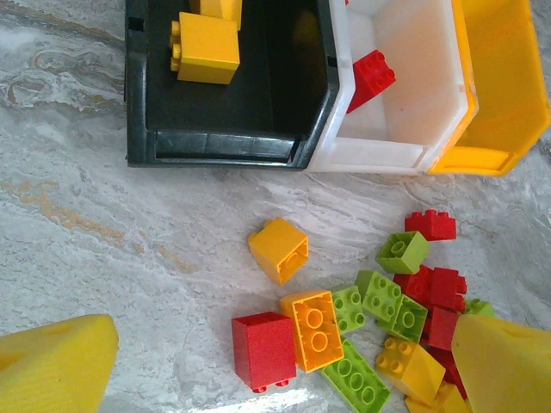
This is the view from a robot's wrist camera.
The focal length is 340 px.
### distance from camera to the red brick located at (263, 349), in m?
0.212 m

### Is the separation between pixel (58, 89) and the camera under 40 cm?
yep

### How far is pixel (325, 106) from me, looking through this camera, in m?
0.213 m

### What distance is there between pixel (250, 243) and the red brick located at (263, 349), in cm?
7.0 cm

